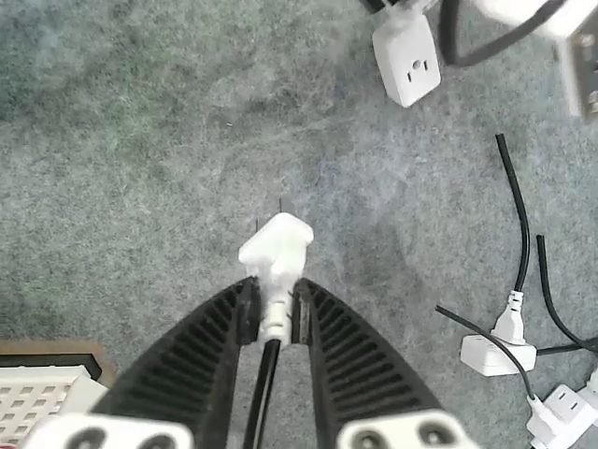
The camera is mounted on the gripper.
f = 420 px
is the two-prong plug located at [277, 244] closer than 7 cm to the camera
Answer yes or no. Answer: no
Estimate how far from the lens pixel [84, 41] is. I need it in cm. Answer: 23.1 cm
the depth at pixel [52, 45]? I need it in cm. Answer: 22.7 cm
